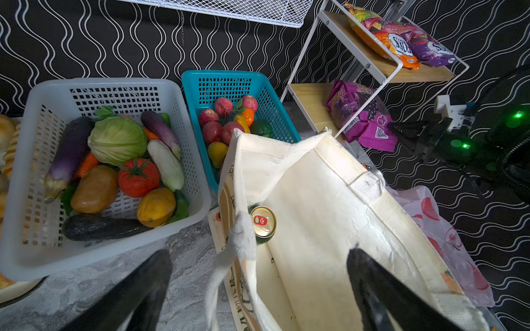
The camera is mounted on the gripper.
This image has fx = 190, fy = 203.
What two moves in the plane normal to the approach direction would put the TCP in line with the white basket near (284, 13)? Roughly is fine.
right: 5 centimeters, then up: 15 centimeters
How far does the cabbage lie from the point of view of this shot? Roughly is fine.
approximately 36 centimeters
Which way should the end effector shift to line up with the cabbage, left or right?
left
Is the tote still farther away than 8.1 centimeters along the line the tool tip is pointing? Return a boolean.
true
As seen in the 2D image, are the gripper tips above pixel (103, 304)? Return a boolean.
true
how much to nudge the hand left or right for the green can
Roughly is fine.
right: 1 centimeter
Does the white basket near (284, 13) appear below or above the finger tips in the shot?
above
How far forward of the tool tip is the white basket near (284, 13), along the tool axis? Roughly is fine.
approximately 36 centimeters
